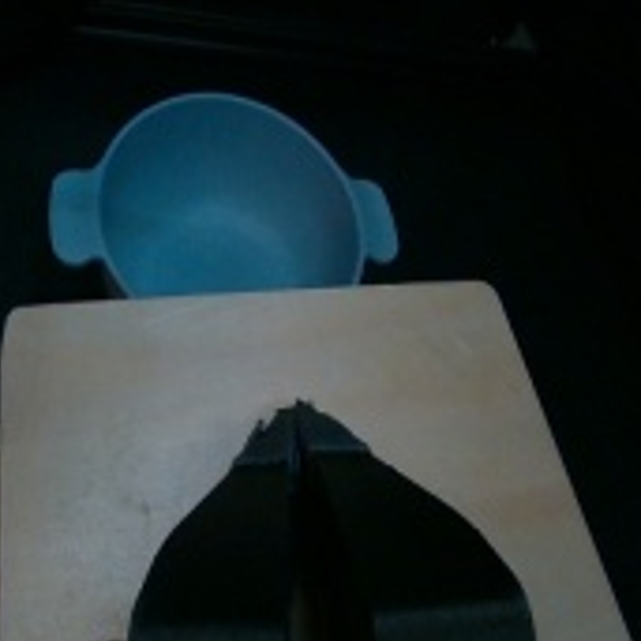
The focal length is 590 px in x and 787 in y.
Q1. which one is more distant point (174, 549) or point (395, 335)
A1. Point (395, 335)

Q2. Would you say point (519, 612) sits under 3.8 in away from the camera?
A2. Yep

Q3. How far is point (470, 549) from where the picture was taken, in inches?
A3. About 3.3 in

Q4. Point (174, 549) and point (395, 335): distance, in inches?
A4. About 3.9 in

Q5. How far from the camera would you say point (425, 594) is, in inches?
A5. About 3.0 in

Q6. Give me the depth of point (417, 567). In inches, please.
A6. About 3.2 in

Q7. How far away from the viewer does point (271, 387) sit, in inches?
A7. About 5.9 in

